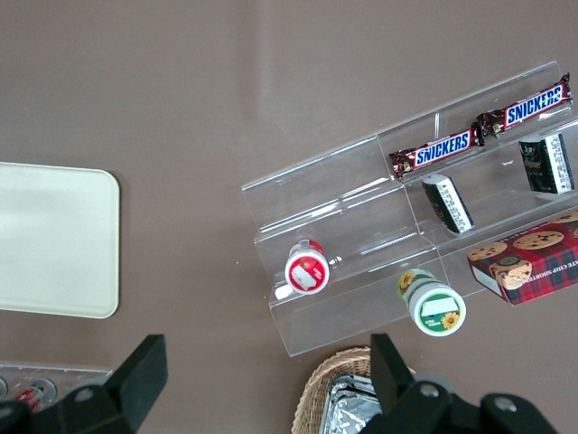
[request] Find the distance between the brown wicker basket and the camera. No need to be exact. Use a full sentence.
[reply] The brown wicker basket lies at roughly 59 centimeters from the camera.
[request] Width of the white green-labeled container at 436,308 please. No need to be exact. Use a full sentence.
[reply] The true width of the white green-labeled container at 436,308 is 5 centimeters.
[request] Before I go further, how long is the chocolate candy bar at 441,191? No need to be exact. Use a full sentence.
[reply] At full length, the chocolate candy bar at 441,191 measures close to 8 centimeters.
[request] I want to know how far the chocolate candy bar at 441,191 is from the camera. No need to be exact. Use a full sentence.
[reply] The chocolate candy bar at 441,191 is at a depth of 43 centimeters.
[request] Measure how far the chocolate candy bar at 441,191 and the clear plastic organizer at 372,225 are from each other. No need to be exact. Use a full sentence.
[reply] The clear plastic organizer at 372,225 lies at a distance from the chocolate candy bar at 441,191 of about 16 centimeters.
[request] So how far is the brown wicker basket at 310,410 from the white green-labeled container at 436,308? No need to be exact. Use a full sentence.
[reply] Taking depth into account, the brown wicker basket at 310,410 and the white green-labeled container at 436,308 are 36 centimeters apart.
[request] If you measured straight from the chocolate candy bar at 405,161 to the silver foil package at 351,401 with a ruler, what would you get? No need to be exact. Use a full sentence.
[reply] The direct distance between the chocolate candy bar at 405,161 and the silver foil package at 351,401 works out to 36 centimeters.
